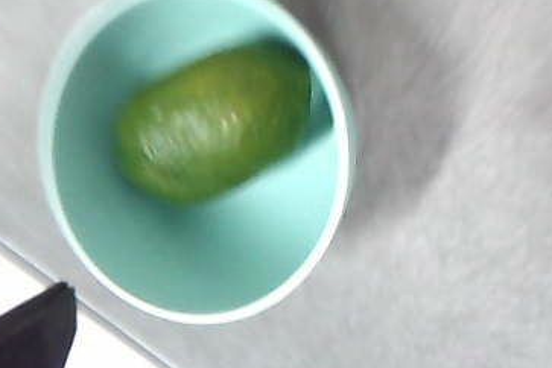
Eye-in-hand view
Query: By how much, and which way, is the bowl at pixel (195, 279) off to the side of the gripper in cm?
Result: I'd say 5.0 cm left.
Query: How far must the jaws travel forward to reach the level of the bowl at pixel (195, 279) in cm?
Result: About 11.5 cm, forward only.
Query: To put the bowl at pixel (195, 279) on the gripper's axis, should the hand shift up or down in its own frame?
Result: It's down.
